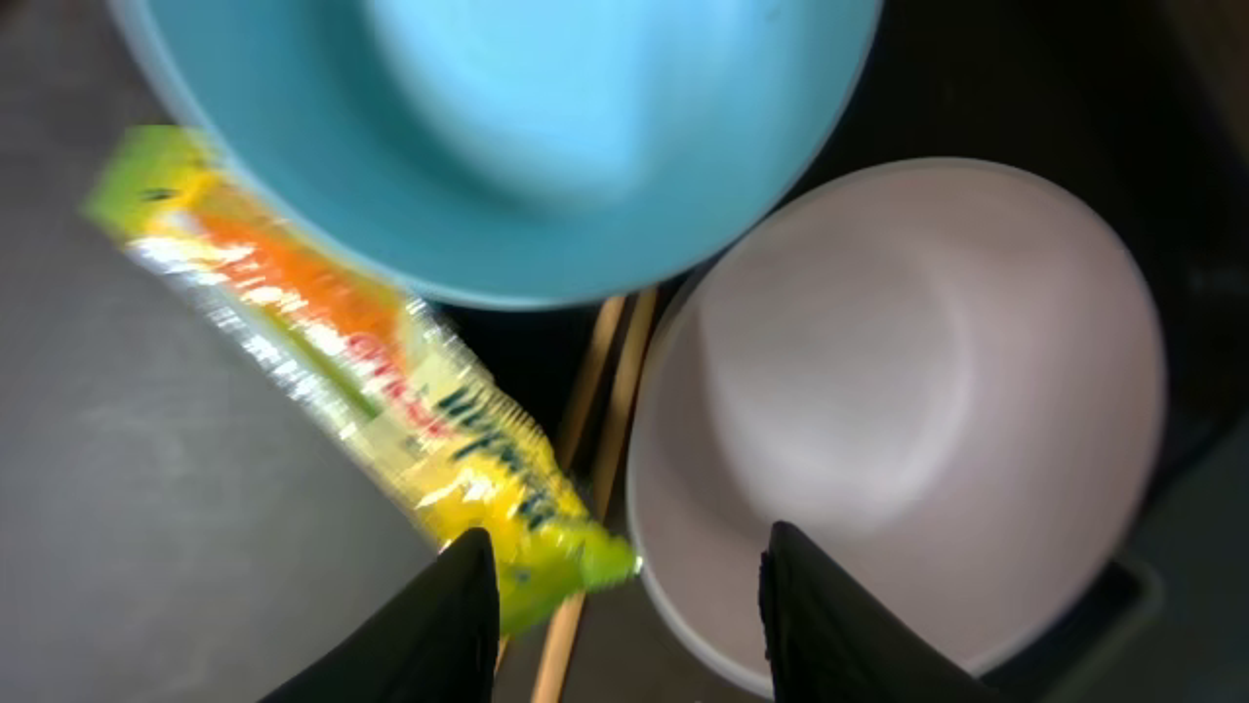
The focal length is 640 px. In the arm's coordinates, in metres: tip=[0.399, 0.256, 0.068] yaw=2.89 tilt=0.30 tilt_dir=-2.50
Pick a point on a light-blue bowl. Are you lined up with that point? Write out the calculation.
Light-blue bowl: at (266, 71)
Where the gripper would land: (567, 428)
Error right in the picture ~ -0.055 m
Error up in the picture ~ 0.079 m
Picture right, in the arm's axes = (cos(yaw), sin(yaw)) = (cos(2.89), sin(2.89)) = (-0.969, 0.249)
Picture up, in the arm's axes = (-sin(yaw), cos(yaw)) = (-0.249, -0.969)
Move = error right * picture right + error up * picture up = -0.055 * (-0.969, 0.249) + 0.079 * (-0.249, -0.969) = (0.034, -0.090) m
New position = tip + move = (0.399, 0.256) + (0.034, -0.090) = (0.433, 0.166) m
Length of the move = sqrt(0.034**2 + (-0.090)**2) = 0.096 m
Lined up (within 0.02 m)? 0.096 >= 0.02, so no
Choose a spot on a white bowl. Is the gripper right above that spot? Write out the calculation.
White bowl: at (900, 401)
Where the gripper would land: (567, 428)
Error right in the picture ~ 0.094 m
Error up in the picture ~ 0.004 m
Picture right, in the arm's axes = (cos(yaw), sin(yaw)) = (cos(2.89), sin(2.89)) = (-0.969, 0.249)
Picture up, in the arm's axes = (-sin(yaw), cos(yaw)) = (-0.249, -0.969)
Move = error right * picture right + error up * picture up = 0.094 * (-0.969, 0.249) + 0.004 * (-0.249, -0.969) = (-0.092, 0.020) m
New position = tip + move = (0.399, 0.256) + (-0.092, 0.020) = (0.307, 0.276) m
Length of the move = sqrt((-0.092)**2 + 0.020**2) = 0.094 m
Lined up (within 0.02 m)? 0.094 >= 0.02, so no
